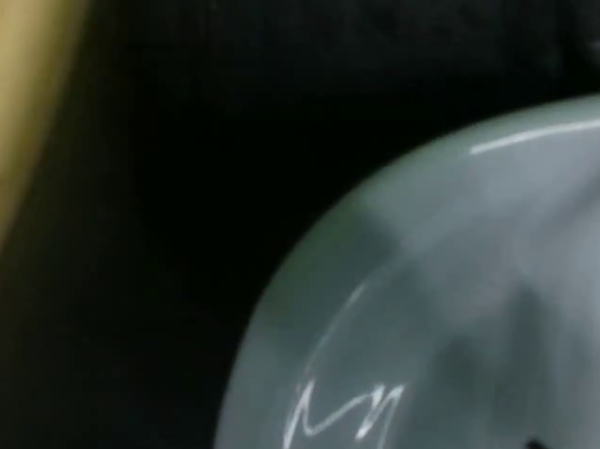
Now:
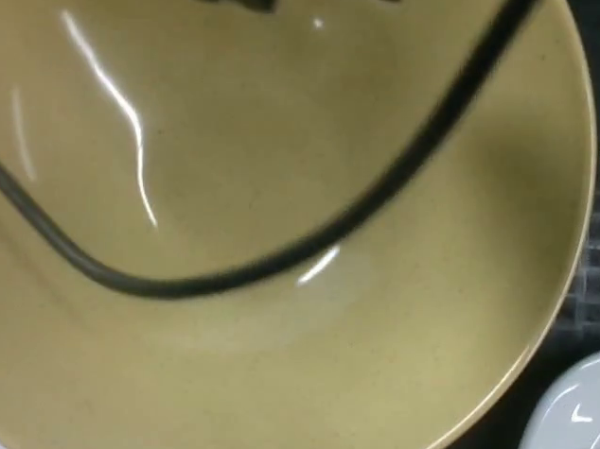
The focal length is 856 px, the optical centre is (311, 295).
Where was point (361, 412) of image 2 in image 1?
out of view
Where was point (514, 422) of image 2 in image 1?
[256, 284]
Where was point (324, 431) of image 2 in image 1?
out of view
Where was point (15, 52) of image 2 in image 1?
out of view
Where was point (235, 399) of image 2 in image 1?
out of view
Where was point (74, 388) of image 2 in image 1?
out of view
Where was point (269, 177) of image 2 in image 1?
out of view
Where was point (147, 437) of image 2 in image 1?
out of view
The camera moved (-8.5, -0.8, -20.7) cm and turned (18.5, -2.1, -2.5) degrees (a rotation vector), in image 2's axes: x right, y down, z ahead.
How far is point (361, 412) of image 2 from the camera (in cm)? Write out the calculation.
Same point in image 1: out of view, so can't triangulate
Depth ≈ 28.7 cm
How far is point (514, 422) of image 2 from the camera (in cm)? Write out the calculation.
Same point in image 1: (256, 284)
Lens distortion: small
With the camera's turn undone = (256, 284) rotated by (-18.5, 2.1, 2.5) degrees = (280, 567)
Parallax in x = 280 - 514 = -234 px
Pixels from centre = 280 - 311 = -31 px
Depth = (focal length · move right - pixels from centre · move ahead) / parallax = (856 · (-8.5) - (-31) · (-20.7)) / (-234) = (-7276 - 641.7) / (-234) = -7917.7 / (-234) = 33.8 cm
